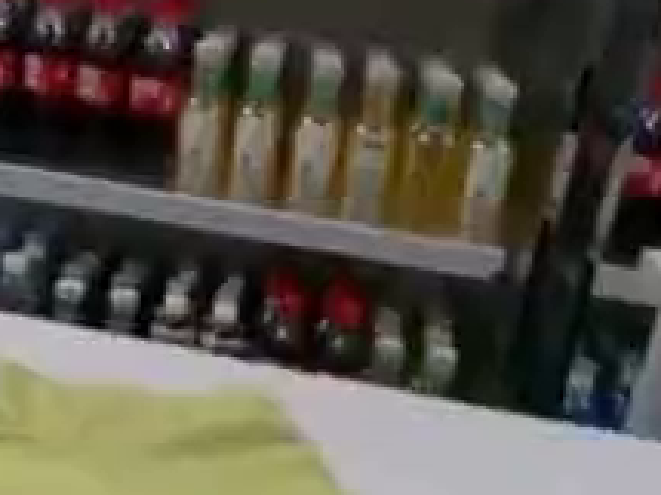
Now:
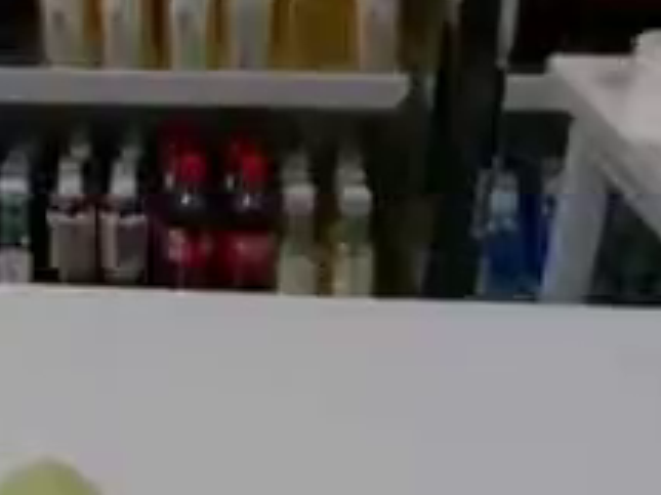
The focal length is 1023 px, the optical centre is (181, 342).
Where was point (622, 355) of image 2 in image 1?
out of view
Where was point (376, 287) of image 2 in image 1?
hidden
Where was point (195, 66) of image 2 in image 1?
[309, 212]
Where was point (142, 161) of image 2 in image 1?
[245, 291]
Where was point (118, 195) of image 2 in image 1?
[219, 318]
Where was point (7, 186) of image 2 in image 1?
[118, 294]
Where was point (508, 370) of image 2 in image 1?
[602, 482]
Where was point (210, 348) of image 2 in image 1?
[337, 422]
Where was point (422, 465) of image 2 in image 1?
out of view
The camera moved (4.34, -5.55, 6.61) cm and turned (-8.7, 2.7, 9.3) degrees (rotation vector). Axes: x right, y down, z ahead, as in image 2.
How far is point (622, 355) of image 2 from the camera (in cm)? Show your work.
In image 1: out of view, so can't triangulate
Estimated depth ≈ 48.2 cm
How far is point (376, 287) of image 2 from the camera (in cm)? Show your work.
In image 1: hidden, so can't triangulate
Estimated depth ≈ 131.1 cm
